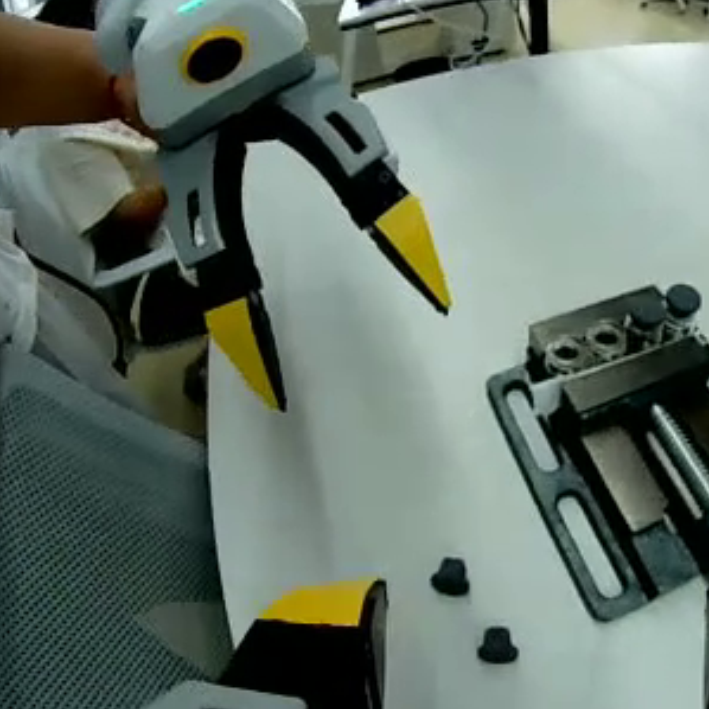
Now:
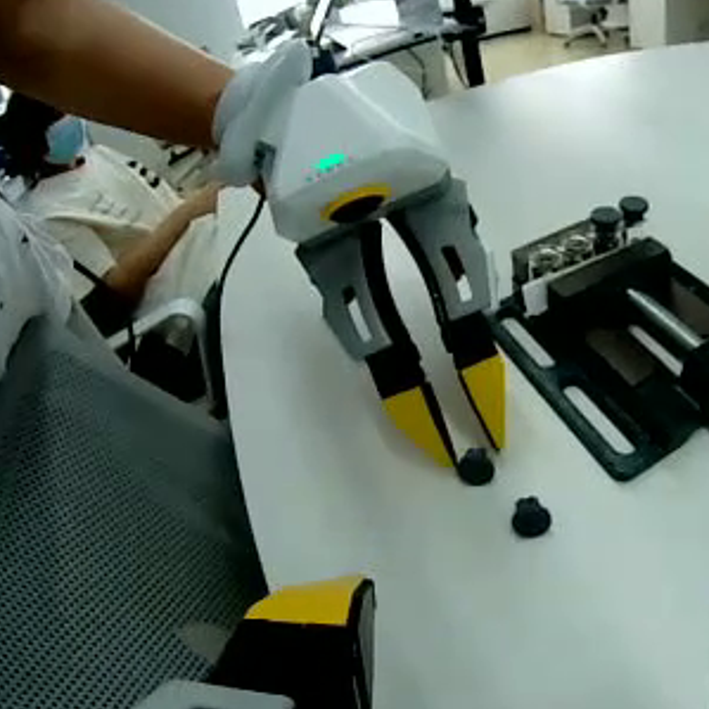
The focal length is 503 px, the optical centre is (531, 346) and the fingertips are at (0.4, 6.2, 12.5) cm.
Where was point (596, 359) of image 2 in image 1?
[600, 484]
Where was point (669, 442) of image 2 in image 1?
[658, 589]
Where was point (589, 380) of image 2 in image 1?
[589, 496]
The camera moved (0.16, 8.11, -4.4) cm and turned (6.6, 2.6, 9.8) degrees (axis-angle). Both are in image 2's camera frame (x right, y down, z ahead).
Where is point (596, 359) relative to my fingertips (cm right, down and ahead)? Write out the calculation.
In image 1: (600, 484)
Lens distortion: small
Corrected for the turn = (600, 484) rotated by (-6.6, -2.6, -9.8) degrees = (607, 535)
Shift in y = 535 - 359 = 176 px
Pixels from centre = 535 - 346 = 189 px
Depth = (focal length * move down - pixels from centre * move ahead) / shift = (503 * 8.11 - 189 * (-4.4)) / 176 = (4079.33 - (-831.6)) / 176 = 4910.93 / 176 = 27.9 cm
Right of the camera = (x - centre x) * depth / focal length = (596 - 531) * 27.9 / 503 = 3.6 cm
Down from the camera = (y - centre y) * depth / focal length = (359 - 346) * 27.9 / 503 = 0.7 cm
Offset = (right, down, depth) - fingertips = (3.6, 0.7, 27.9) - (0.4, 6.2, 12.5) = (3.2, -5.5, 15.4) cm
Between the fingers? no
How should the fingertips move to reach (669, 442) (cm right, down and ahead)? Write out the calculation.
In image 1: (658, 589)
Lens distortion: too large to triangulate
Estimated depth: about 24.0 cm
Right of the camera: about 6.9 cm
Down from the camera: about 4.8 cm
Offset = (right, down, depth) - fingertips = (6.9, 4.8, 24.0) - (0.4, 6.2, 12.5) = (6.5, -1.4, 11.5) cm
Between the fingers? no
